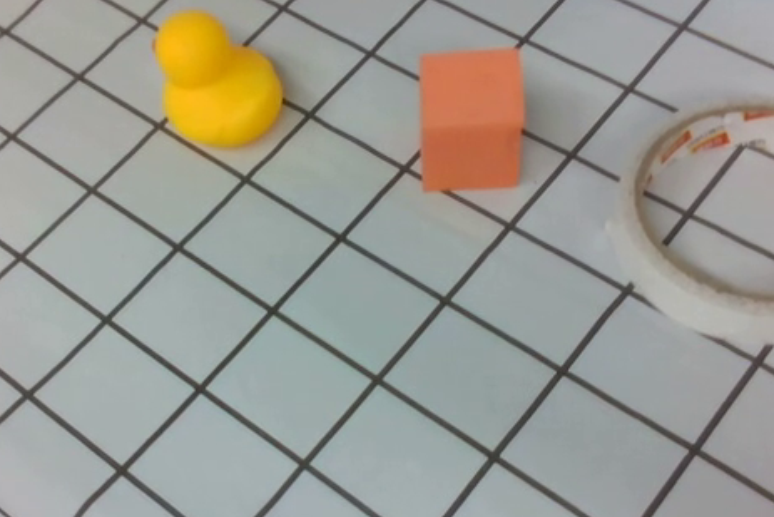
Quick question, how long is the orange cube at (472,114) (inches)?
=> 2.0 inches.
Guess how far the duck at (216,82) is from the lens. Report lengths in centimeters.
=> 39.5 centimeters.
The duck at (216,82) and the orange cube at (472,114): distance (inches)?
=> 4.1 inches.
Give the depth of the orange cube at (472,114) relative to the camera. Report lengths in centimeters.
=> 35.5 centimeters.
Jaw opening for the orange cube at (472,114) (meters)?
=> 0.035 meters.
